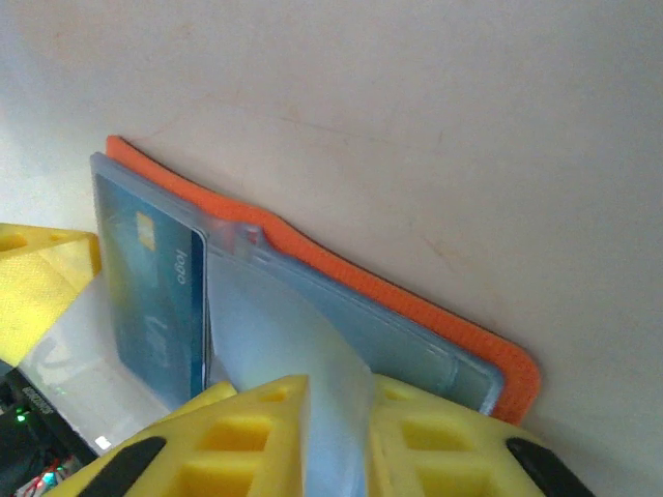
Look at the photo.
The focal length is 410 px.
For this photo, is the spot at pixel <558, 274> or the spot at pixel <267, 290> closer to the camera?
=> the spot at pixel <558, 274>
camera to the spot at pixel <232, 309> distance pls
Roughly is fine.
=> 11 cm
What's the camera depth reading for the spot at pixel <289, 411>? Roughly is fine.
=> 7 cm
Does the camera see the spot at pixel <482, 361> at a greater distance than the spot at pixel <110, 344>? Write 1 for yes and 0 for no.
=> 0
